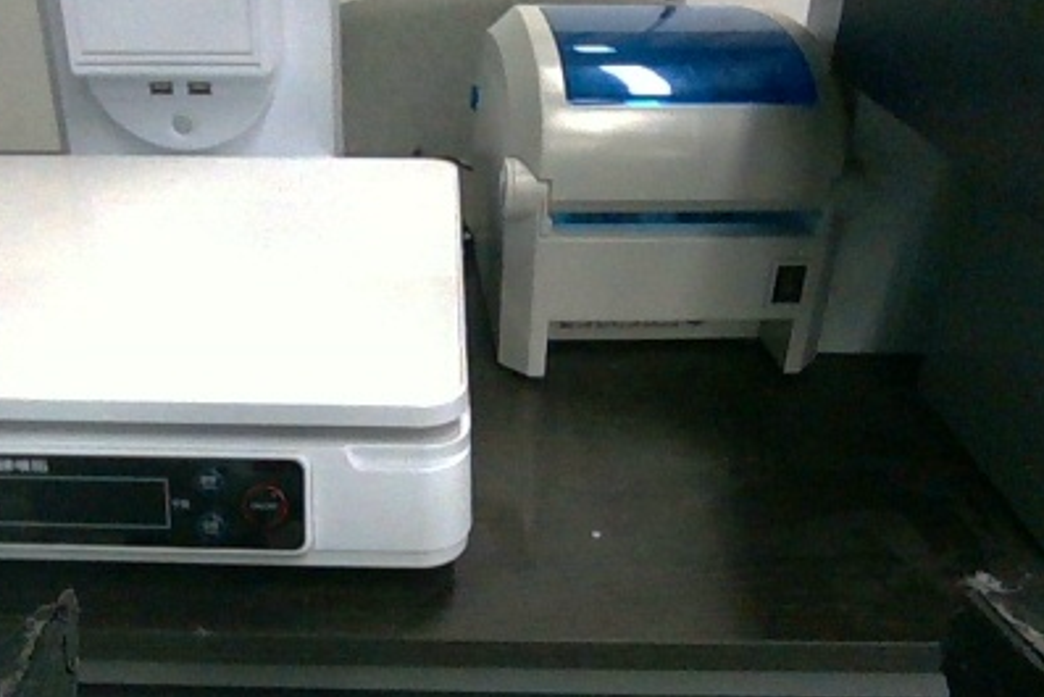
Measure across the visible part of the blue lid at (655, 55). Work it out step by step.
Actual size ≈ 12.0 cm
Endpoints: (561, 55), (803, 55)
Apparent size = 803 - 561 = 242 px
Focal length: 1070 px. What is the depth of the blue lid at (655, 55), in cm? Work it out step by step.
Depth = focal length * actual size / apparent size = 1070 * 12.0 / 242 = 53.1 cm
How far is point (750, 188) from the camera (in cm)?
51.7
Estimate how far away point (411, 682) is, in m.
0.41
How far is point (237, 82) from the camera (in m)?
0.66
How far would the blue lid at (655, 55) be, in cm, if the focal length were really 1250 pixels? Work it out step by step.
Depth = focal length * actual size / apparent size = 1250 * 12.0 / 242 = 62.0 cm
